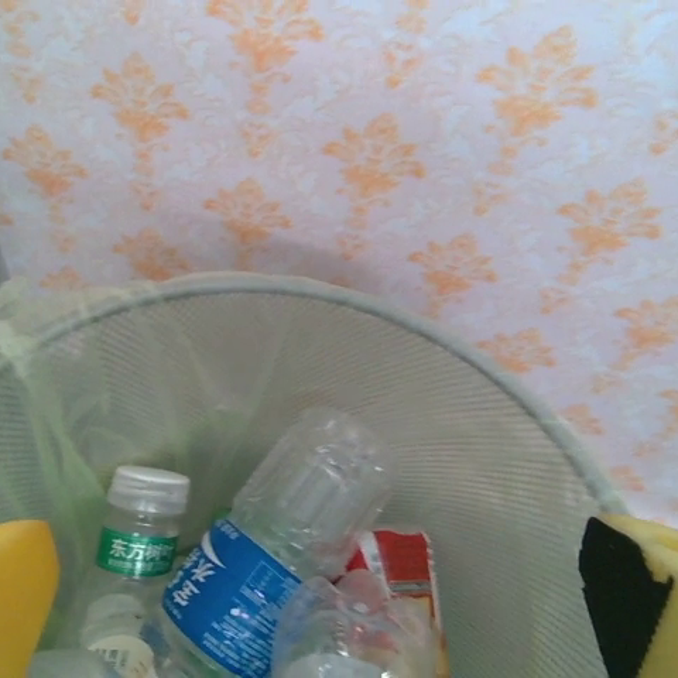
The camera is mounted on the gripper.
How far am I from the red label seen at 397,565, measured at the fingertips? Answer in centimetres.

Roughly 20.2 centimetres.

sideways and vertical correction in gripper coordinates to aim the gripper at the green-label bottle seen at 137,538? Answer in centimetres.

Left: 8.6 centimetres and down: 13.4 centimetres.

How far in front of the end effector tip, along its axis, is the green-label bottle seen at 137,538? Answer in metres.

Roughly 0.132 metres.

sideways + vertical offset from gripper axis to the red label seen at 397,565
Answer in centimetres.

Right: 4.2 centimetres and down: 14.8 centimetres.

